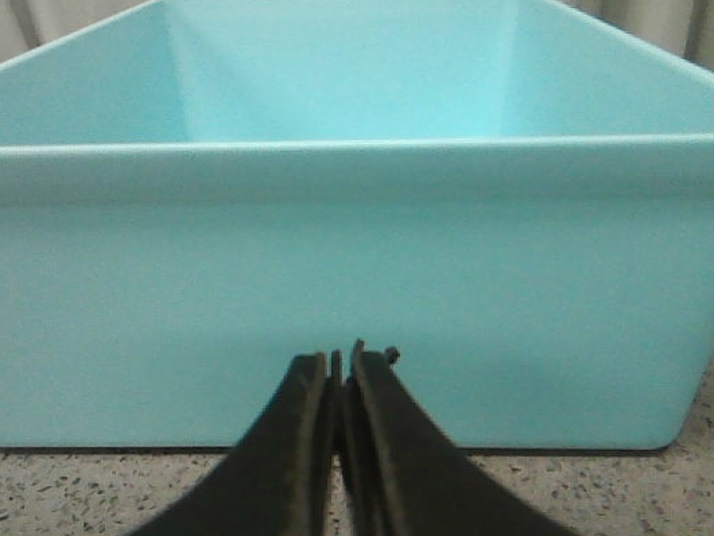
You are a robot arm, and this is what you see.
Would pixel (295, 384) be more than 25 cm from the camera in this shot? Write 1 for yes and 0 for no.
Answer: 0
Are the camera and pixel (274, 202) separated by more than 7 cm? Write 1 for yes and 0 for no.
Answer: 1
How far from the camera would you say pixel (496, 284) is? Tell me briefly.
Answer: From the viewpoint of this photo, pixel (496, 284) is 17.1 cm away.
